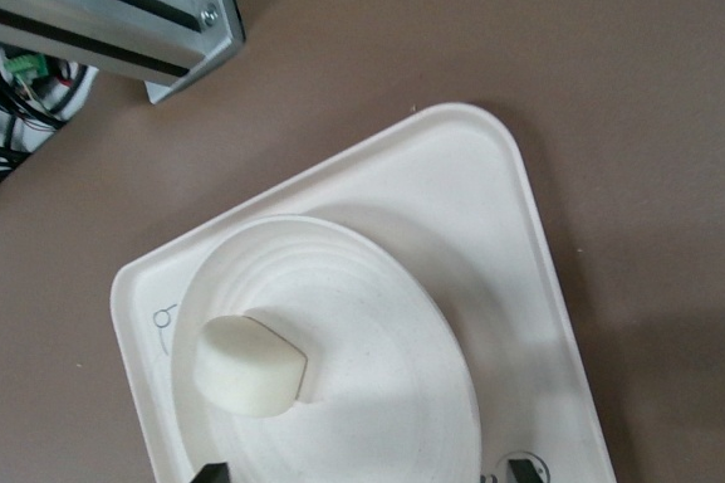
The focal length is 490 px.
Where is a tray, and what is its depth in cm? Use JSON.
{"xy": [499, 242], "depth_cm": 21.4}
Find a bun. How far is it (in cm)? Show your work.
Pixel: (253, 365)
Edges: (196, 352), (301, 382)
Size in the image = √((301 - 196)² + (382 - 352)²) = 109 px
True size ≈ 5.7 cm
Distance = focal length · true size / size in the image = 490 · 5.7 / 109 = 25.6 cm
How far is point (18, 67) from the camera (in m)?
0.369
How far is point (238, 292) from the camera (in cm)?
28.2
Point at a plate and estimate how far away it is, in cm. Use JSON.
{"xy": [361, 405], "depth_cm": 25.8}
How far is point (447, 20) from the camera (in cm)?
21.6
